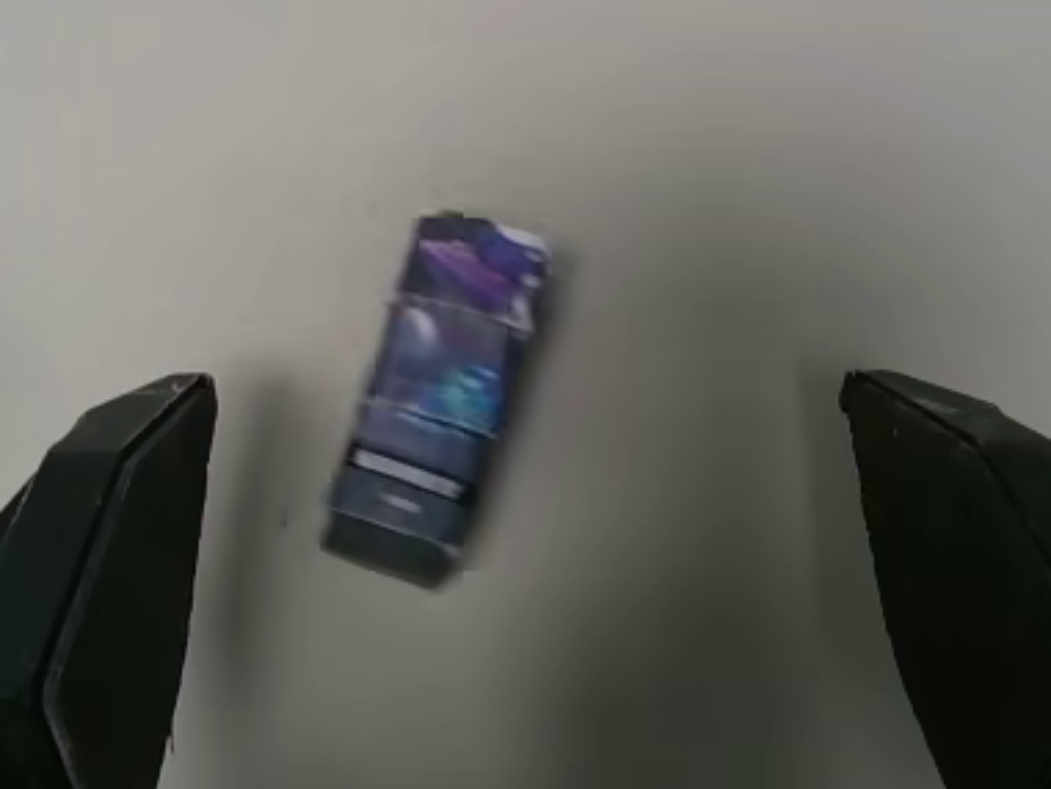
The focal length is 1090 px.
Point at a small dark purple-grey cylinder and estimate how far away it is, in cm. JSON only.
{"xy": [439, 404], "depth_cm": 13.4}
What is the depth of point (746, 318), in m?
0.15
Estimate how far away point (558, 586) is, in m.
0.14
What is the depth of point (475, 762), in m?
0.13
